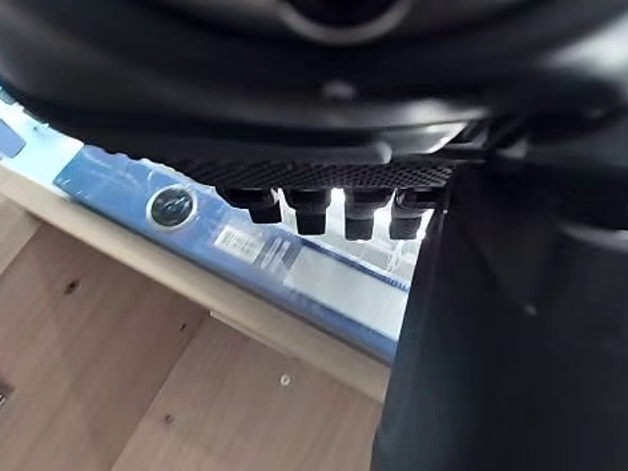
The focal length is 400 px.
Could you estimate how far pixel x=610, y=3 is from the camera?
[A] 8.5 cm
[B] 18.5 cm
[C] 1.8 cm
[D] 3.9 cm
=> [D] 3.9 cm
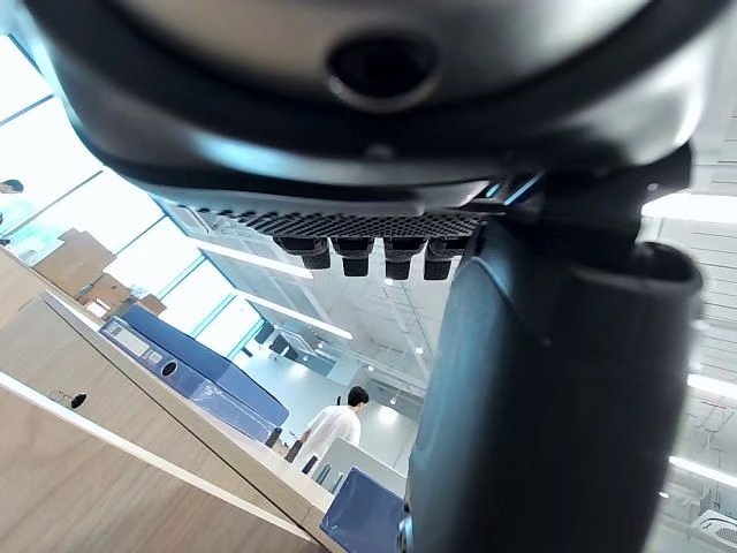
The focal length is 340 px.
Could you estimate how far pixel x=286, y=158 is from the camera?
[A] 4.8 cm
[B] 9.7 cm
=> [A] 4.8 cm
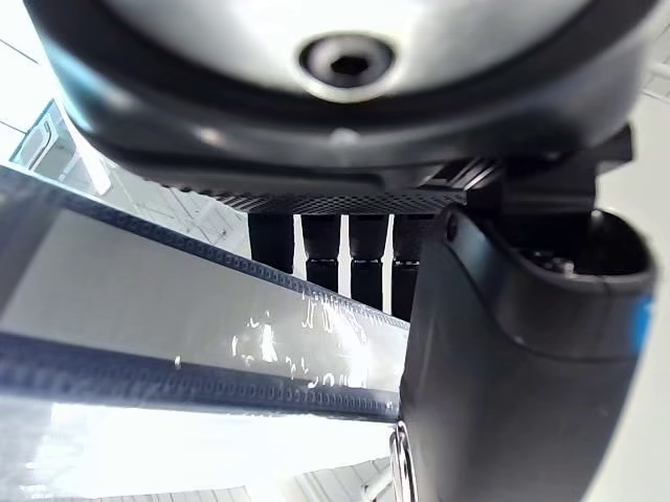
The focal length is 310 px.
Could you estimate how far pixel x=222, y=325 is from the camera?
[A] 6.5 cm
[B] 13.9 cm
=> [A] 6.5 cm
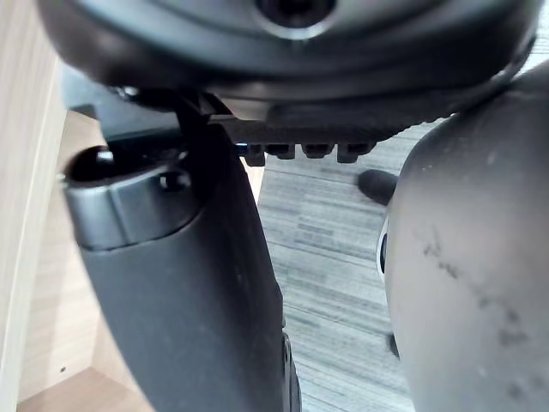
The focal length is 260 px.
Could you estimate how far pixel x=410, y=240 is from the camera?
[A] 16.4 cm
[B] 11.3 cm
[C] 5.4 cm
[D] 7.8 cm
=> [D] 7.8 cm
